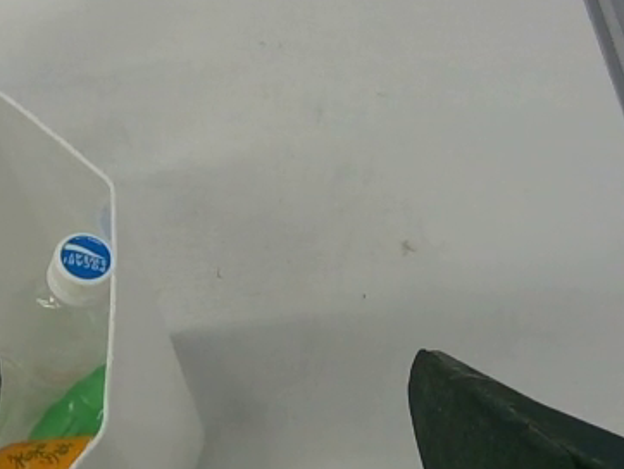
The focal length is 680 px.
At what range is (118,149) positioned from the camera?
0.578 metres

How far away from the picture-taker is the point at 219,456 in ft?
1.532

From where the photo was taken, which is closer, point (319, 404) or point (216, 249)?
point (319, 404)

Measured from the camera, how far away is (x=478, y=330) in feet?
1.639

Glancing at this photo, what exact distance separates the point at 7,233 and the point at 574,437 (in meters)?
0.312

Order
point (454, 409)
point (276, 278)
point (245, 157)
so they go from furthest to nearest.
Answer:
point (245, 157) > point (276, 278) > point (454, 409)

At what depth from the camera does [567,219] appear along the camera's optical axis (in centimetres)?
53.3

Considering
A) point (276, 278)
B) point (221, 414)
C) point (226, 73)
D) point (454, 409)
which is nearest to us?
point (454, 409)

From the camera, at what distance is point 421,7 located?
624 millimetres

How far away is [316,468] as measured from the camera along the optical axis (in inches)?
18.19

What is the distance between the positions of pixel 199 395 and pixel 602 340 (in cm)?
28.4

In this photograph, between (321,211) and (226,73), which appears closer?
(321,211)

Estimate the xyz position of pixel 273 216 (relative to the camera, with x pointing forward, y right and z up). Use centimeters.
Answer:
(54.5, -3.2, 1.4)

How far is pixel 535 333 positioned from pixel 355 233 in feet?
0.480

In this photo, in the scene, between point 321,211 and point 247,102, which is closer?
point 321,211

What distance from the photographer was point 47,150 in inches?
10.09

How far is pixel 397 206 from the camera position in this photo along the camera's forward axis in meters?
0.544

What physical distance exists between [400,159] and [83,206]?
1.097 feet

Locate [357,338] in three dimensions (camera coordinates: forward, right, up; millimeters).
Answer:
(500, 32, -76)

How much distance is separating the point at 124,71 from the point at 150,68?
0.024m

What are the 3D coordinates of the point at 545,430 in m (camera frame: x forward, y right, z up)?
(0.100, 0.033, -0.028)

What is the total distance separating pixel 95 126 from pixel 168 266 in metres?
0.155

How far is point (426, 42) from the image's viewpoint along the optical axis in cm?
60.8
